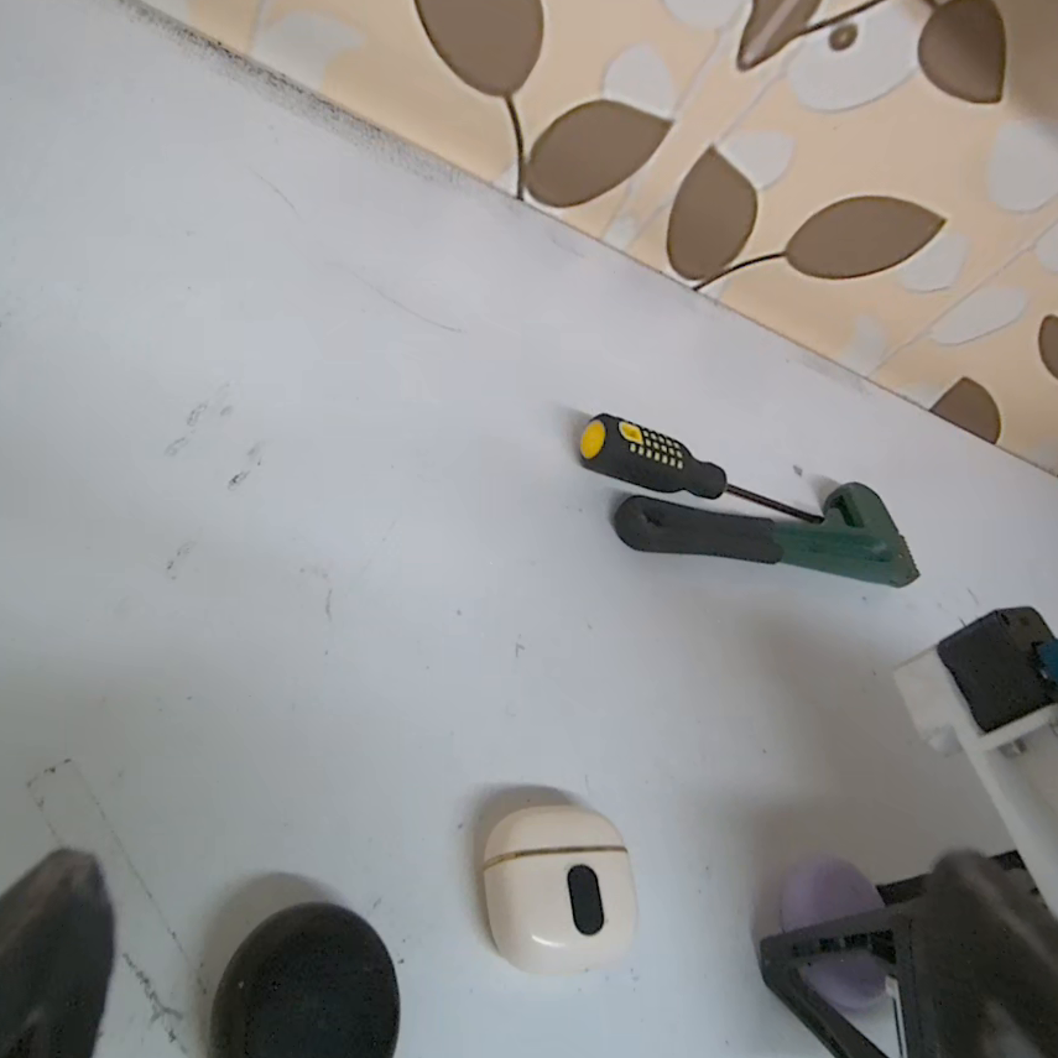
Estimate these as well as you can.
**Question:** What does the cream rounded plastic charging case located at (558, 880) measure across?
**Answer:** About 5.0 centimeters.

**Question:** Could you estimate how far the screwdriver located at (632, 452) is from the camera?
**Answer:** About 41.0 centimeters.

**Question:** Give the depth of the cream rounded plastic charging case located at (558, 880) relative to the camera.
**Answer:** About 26.3 centimeters.

